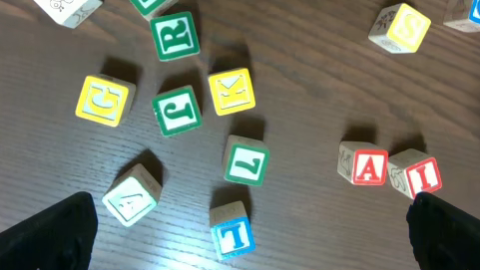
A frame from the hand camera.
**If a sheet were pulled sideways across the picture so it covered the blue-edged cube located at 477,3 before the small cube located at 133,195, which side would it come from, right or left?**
Right

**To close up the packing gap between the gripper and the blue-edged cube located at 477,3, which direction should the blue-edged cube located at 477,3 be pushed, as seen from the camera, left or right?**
Left

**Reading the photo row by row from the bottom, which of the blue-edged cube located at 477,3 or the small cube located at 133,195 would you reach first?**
The small cube

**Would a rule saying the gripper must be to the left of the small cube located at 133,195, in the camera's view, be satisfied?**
No

